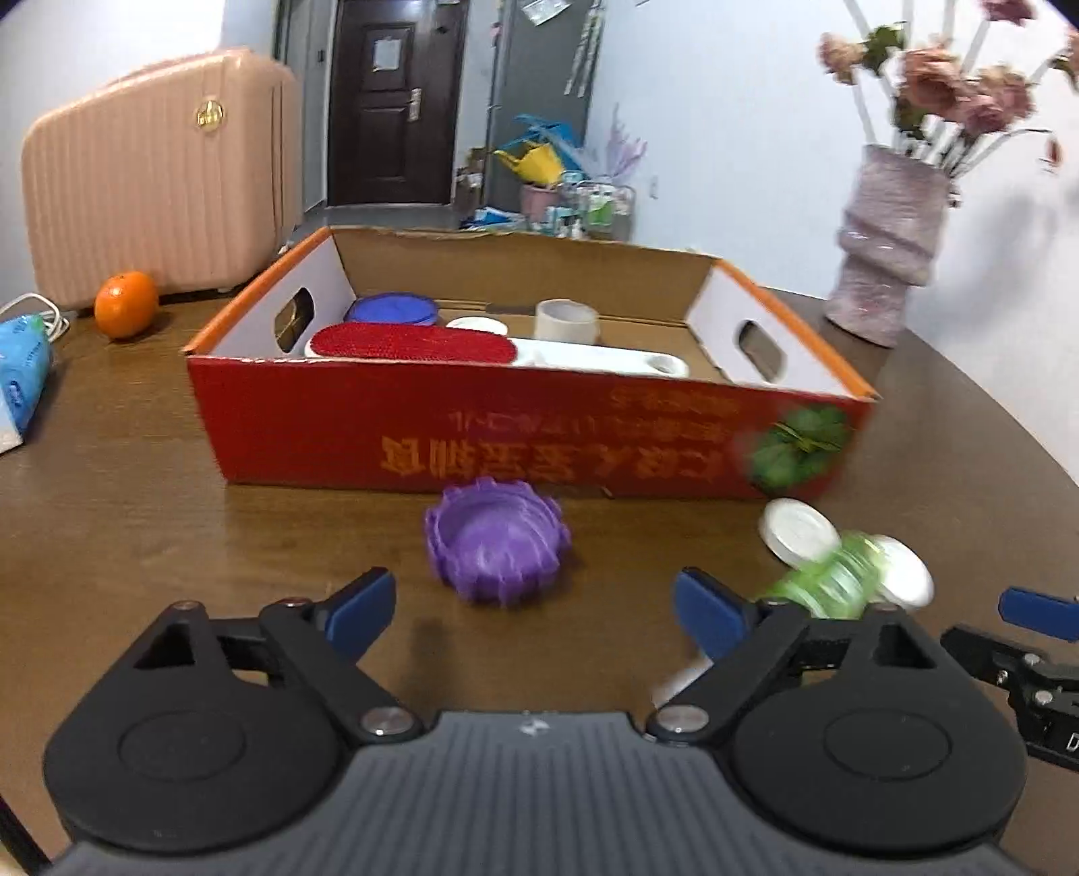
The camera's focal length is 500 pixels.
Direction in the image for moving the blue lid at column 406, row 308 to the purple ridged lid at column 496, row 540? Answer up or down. down
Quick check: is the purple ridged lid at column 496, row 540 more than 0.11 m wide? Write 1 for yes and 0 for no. 0
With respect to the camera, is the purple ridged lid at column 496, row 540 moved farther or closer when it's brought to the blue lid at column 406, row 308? farther
